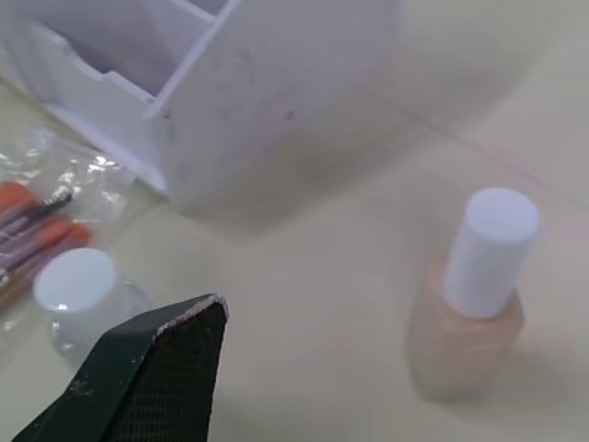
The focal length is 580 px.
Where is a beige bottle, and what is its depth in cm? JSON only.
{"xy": [466, 323], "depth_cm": 20.5}
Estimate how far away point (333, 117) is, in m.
0.360
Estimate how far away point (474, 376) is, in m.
0.243
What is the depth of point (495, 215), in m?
0.177
